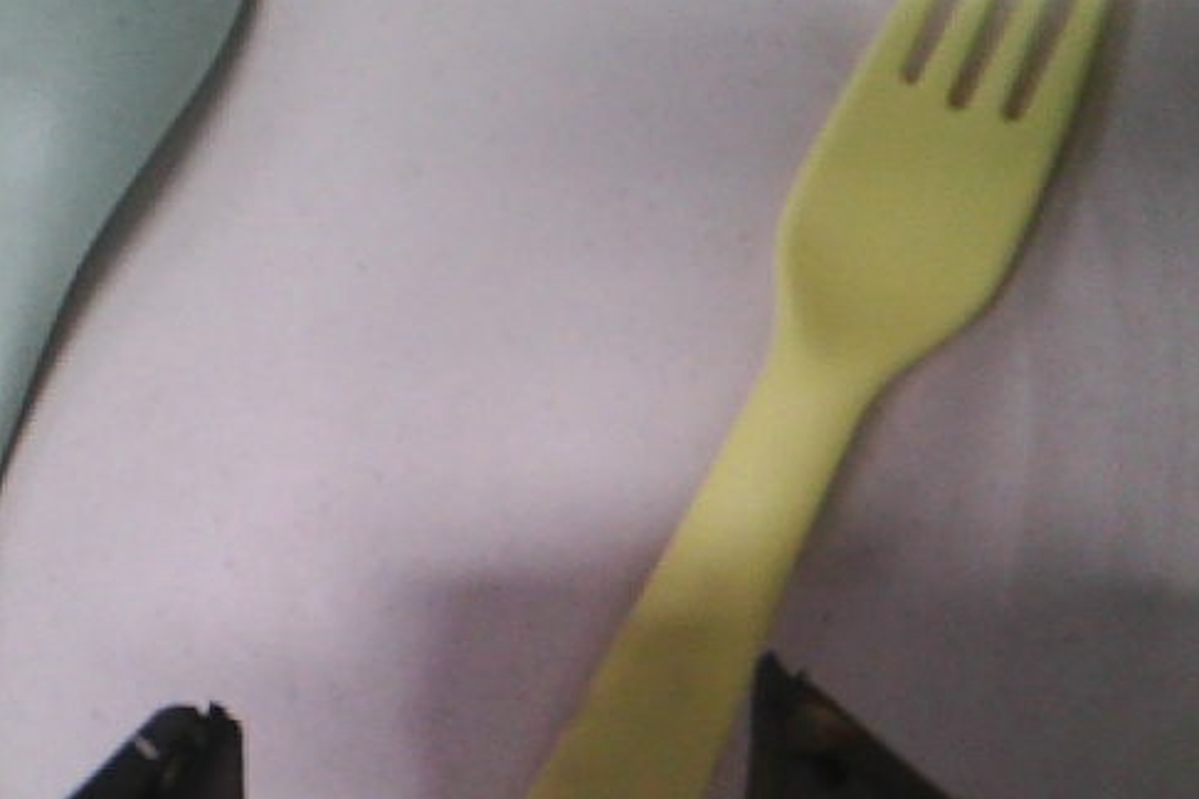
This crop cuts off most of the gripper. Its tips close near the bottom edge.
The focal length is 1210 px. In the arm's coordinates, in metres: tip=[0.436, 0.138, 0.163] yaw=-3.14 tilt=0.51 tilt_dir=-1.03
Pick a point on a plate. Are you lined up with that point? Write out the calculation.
Plate: pixel (403, 371)
Spot straight below the gripper: (564, 736)
Gap right in the image ≈ -0.020 m
Gap up in the image ≈ 0.046 m
Image right, in the arm's axes = (cos(yaw), sin(yaw)) = (cos(-3.14), sin(-3.14)) = (-1.000, -0.002)
Image up, in the arm's axes = (-sin(yaw), cos(yaw)) = (0.002, -1.000)
Move = gap right × image right + gap up × image up = -0.020 × (-1.000, -0.002) + 0.046 × (0.002, -1.000) = (0.020, -0.046) m
Goal = tip + move = (0.436, 0.138) + (0.020, -0.046) = (0.456, 0.092) m
Length of the move = √(0.020² + (-0.046)²) = 0.050 m
Lined up (within 0.02 m)? 0.050 ≥ 0.02, so no
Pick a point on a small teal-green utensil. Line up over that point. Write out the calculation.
Small teal-green utensil: pixel (107, 8)
Spot straight below the gripper: (564, 736)
Gap right in the image ≈ -0.052 m
Gap up in the image ≈ 0.091 m
Image right, in the arm's axes = (cos(yaw), sin(yaw)) = (cos(-3.14), sin(-3.14)) = (-1.000, -0.002)
Image up, in the arm's axes = (-sin(yaw), cos(yaw)) = (0.002, -1.000)
Move = gap right × image right + gap up × image up = -0.052 × (-1.000, -0.002) + 0.091 × (0.002, -1.000) = (0.052, -0.091) m
Goal = tip + move = (0.436, 0.138) + (0.052, -0.091) = (0.488, 0.047) m
Length of the move = √(0.052² + (-0.091)²) = 0.105 m
Lined up to begin with (within 0.02 m)? 0.105 ≥ 0.02, so no
